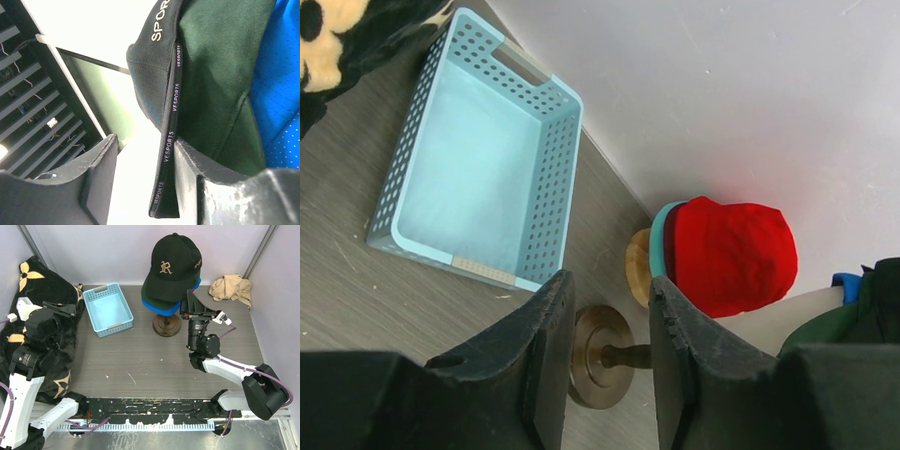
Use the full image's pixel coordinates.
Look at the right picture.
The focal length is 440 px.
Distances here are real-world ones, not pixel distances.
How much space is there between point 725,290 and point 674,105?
0.30m

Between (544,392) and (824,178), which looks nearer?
(544,392)

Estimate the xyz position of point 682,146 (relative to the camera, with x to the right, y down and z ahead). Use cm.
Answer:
(14.0, -13.3, 73.5)

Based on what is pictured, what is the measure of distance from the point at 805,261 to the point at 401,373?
0.90 m

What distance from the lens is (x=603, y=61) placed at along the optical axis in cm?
66.9

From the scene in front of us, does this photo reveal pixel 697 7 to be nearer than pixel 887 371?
No

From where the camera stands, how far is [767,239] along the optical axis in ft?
2.04

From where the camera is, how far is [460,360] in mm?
76

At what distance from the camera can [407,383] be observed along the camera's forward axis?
3.8cm

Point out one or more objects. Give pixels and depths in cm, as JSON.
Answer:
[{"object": "red bucket hat", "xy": [733, 254], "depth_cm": 63.0}]

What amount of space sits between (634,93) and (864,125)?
1.112ft

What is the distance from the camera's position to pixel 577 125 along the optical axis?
0.62 meters

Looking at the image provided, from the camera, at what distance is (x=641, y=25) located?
0.61m

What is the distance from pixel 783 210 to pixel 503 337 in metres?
0.76

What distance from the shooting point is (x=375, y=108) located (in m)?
0.49

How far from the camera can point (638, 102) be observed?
0.70 m

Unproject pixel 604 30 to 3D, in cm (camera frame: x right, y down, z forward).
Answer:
(0.7, -28.1, 62.9)

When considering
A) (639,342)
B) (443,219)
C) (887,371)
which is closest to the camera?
(887,371)
